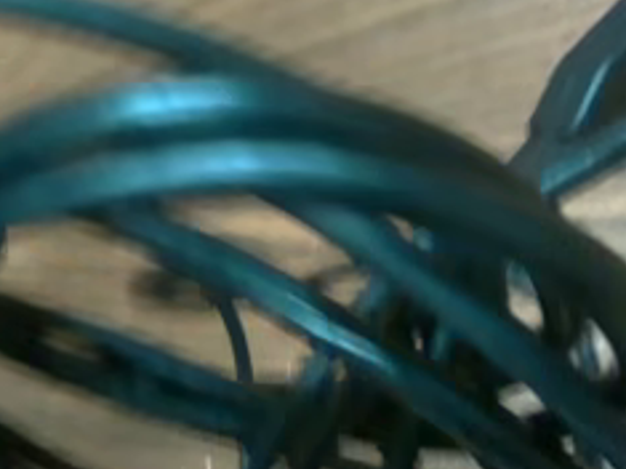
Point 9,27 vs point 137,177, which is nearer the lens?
point 137,177
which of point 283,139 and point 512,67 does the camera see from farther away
point 512,67
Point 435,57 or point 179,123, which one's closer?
point 179,123
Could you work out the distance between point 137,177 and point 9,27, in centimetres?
42.5
